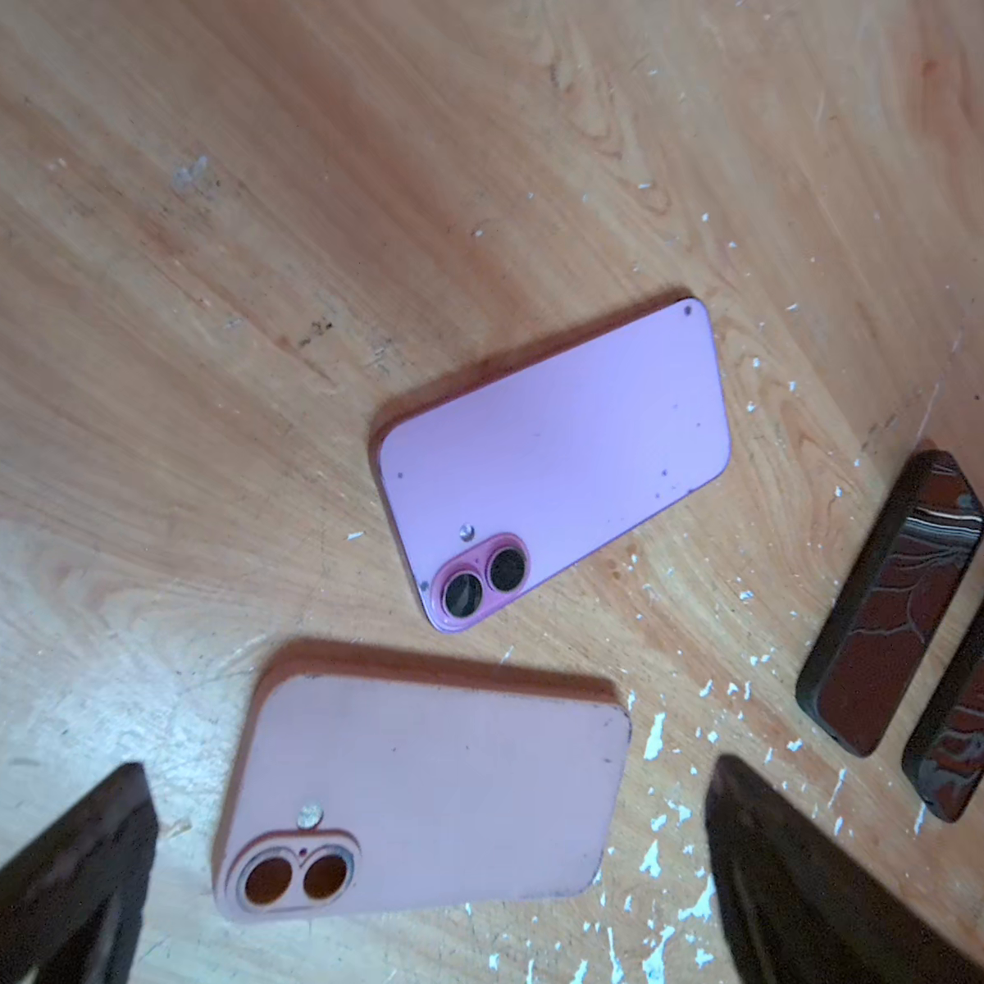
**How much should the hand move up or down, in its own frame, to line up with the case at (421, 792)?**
84 mm down

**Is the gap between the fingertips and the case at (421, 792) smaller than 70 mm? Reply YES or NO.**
NO

